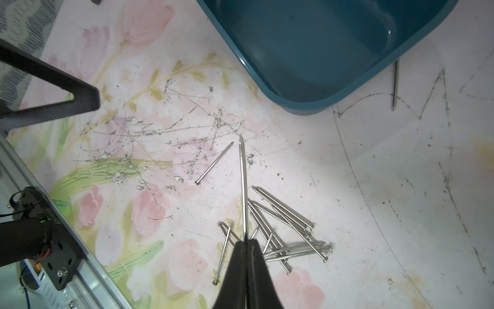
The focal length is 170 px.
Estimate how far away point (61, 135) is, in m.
0.341
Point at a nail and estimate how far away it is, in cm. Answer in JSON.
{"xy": [230, 144], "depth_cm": 23.0}
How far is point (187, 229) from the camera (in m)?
0.239
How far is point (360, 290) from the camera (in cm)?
17.5
